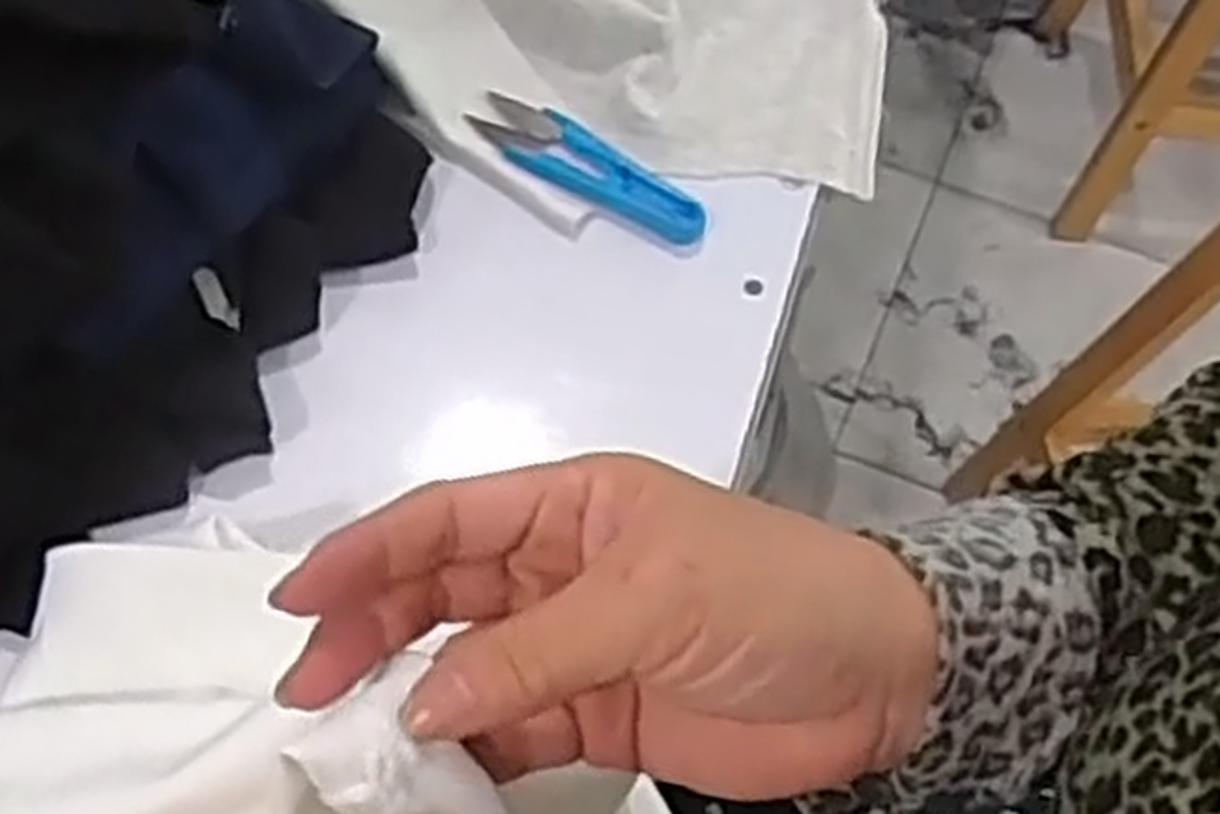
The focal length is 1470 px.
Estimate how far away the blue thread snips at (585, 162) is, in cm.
65.9
